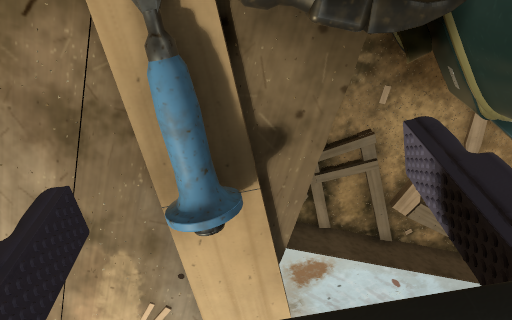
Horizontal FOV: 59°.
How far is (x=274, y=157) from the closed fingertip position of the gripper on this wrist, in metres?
0.17

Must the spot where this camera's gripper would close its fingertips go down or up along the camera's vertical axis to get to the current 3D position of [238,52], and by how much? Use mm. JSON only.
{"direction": "up", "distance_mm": 75}

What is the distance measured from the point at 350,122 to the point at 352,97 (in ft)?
0.22

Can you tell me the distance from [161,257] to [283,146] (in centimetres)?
13.6

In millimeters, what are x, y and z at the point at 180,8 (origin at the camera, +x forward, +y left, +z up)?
(267, 44, 89)

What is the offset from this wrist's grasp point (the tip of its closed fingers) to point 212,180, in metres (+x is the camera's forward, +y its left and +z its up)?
(0.134, 0.021, -0.007)

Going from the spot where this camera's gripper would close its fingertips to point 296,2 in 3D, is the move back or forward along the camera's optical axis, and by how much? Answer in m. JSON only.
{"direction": "forward", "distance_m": 0.102}

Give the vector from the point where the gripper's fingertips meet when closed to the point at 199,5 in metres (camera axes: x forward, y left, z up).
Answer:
(0.114, 0.027, 0.097)

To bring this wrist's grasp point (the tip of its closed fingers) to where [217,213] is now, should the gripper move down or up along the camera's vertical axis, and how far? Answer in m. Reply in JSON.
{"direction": "down", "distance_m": 0.027}

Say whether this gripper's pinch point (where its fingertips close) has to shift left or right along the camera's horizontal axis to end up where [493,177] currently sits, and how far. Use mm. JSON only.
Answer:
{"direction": "right", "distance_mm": 61}

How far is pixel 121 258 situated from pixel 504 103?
2.354ft

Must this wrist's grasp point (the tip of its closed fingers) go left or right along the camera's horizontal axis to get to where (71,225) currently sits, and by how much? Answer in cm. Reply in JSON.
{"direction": "left", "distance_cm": 5.4}

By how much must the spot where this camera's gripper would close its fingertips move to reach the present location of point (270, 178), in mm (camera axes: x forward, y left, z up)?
(180, -17, -7)

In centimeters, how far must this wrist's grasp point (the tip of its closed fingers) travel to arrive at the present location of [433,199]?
6.1

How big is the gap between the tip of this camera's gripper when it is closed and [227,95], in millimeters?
148

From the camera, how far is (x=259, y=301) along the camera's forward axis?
37.7 cm

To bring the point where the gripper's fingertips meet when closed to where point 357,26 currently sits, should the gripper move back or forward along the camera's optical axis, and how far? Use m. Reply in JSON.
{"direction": "forward", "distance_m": 0.105}

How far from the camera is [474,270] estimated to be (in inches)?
4.21

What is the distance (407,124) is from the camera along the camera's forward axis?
141mm

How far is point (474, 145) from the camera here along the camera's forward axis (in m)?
1.19
